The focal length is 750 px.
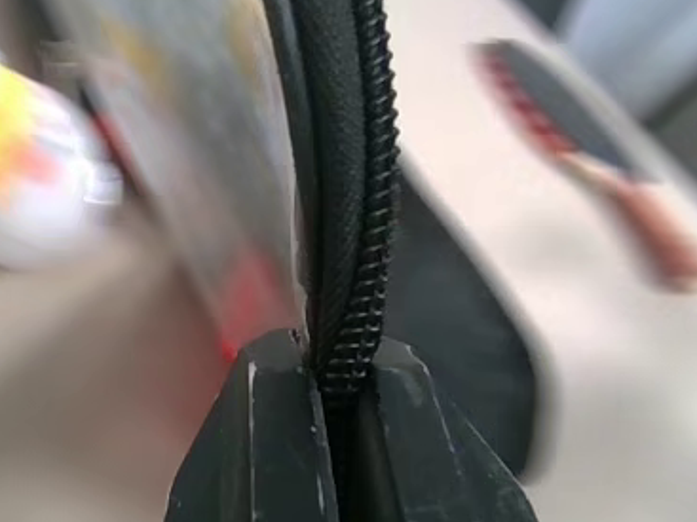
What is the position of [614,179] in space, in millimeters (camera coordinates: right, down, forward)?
(187, -57, 560)

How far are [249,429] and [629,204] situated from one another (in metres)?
0.53

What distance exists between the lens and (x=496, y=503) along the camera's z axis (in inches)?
2.59

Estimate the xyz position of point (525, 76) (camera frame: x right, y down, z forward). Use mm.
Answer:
(134, -142, 603)

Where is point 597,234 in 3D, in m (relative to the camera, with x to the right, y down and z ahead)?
(0.158, -0.016, 0.503)

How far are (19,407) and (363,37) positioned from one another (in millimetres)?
139

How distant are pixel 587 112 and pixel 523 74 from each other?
0.08m

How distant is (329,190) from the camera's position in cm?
7.0

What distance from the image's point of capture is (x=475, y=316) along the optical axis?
0.33 m

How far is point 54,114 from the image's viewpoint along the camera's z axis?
193mm

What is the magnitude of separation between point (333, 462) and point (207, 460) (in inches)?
0.61

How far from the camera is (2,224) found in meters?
0.18

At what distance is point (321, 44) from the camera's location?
0.07m

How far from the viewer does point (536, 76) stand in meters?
0.62

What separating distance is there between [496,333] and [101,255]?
179 millimetres

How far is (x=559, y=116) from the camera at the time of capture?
585 mm

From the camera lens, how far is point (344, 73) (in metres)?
0.07
